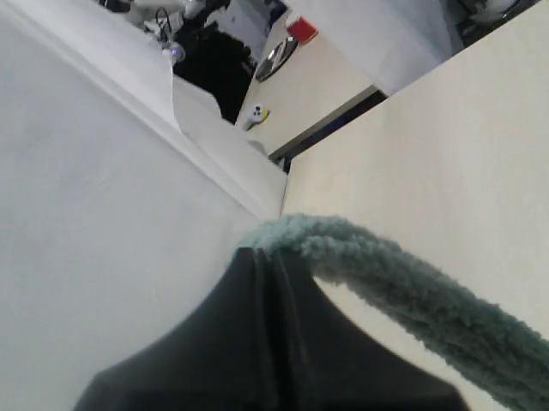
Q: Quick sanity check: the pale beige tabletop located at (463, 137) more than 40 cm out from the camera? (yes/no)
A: yes
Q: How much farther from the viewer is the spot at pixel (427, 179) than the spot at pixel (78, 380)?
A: 11.6 cm
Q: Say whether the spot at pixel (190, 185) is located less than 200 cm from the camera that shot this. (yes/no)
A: yes
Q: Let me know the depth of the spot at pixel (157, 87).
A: 79.3 cm
